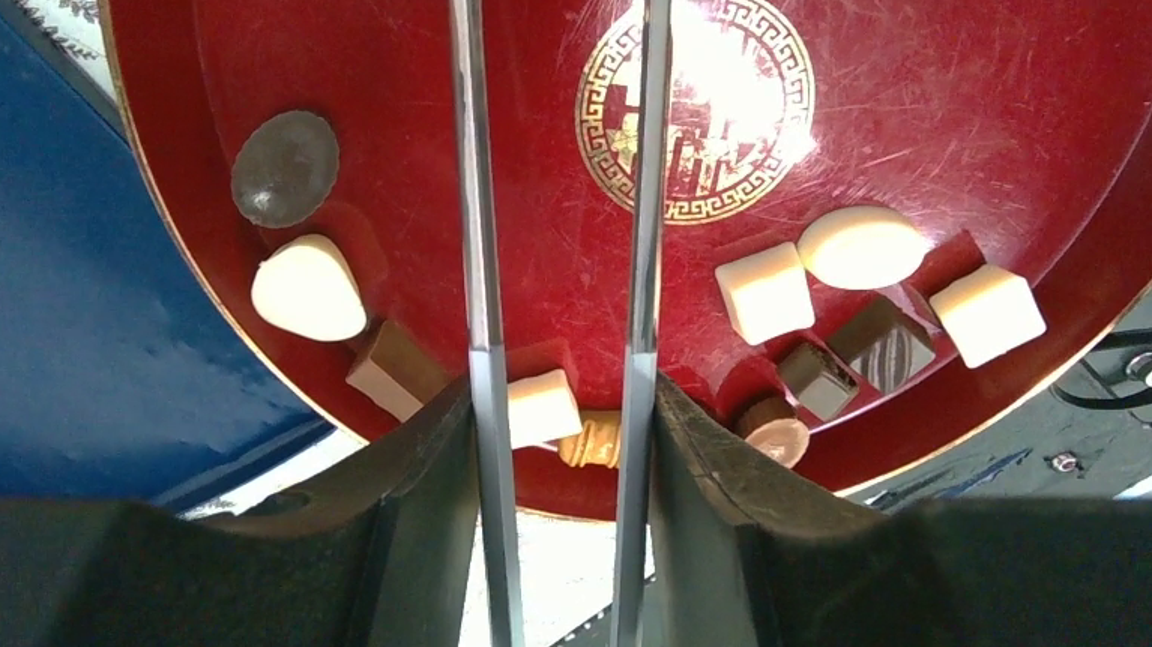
- Would pulling the round red plate at (990, 104) to the left bring it closer to the centre of the photo?
(A) yes
(B) no
- A
- If the robot grabbed at the view's centre and missed the round red plate at (990, 104), on which side of the round red plate at (990, 104) did that attempt land, left or right?
(A) left
(B) right
- A
